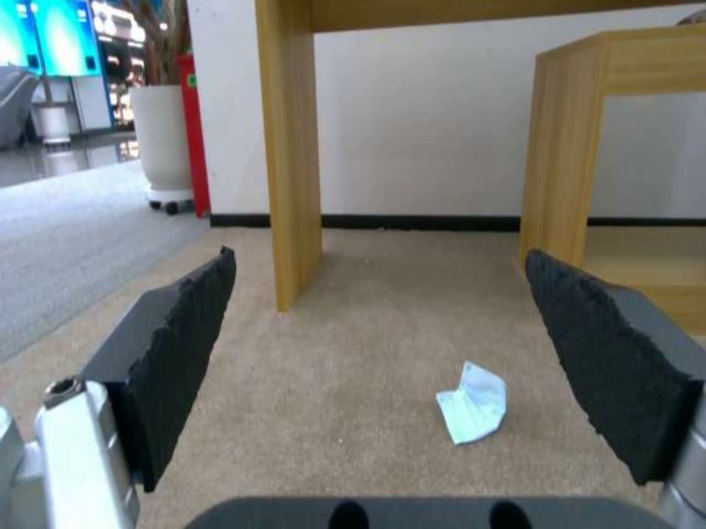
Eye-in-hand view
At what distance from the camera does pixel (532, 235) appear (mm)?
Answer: About 1029mm
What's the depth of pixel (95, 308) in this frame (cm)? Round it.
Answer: About 103cm
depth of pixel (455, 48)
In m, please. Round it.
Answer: About 1.34m
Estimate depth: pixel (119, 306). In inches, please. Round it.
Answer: About 41in
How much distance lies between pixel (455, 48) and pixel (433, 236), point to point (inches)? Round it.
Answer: About 21in
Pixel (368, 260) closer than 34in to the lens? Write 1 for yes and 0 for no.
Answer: 0
